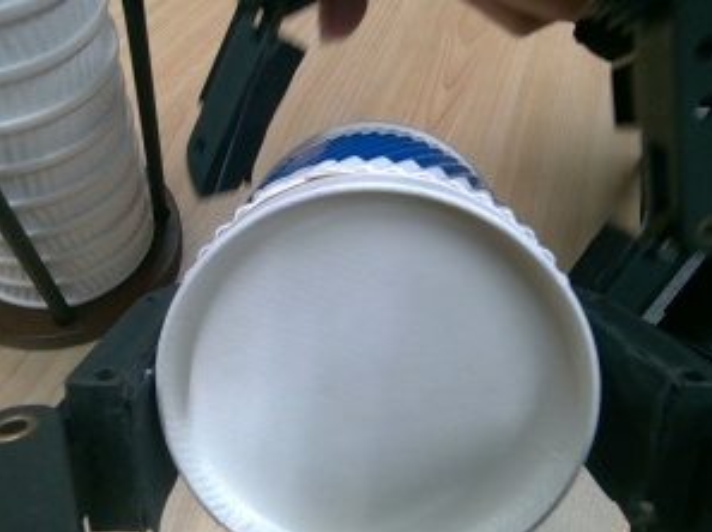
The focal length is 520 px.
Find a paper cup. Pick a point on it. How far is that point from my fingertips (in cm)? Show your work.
Where the fingertips would meet: pixel (359, 322), depth ≈ 11.4 cm
Paper cup: pixel (375, 365), depth ≈ 7.5 cm
Ahead = object depth - fingertip depth = 7.5 - 11.4 = -3.9 cm
Right of the fingertips ≈ -0.1 cm
Down from the fingertips ≈ 0.4 cm
Straight-line distance = √(ahead² + right² + down²) = √((-3.9)² + (-0.1)² + 0.4²) = 3.9 cm
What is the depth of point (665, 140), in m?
0.098
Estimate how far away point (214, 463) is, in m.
0.080
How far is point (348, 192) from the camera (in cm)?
6.6
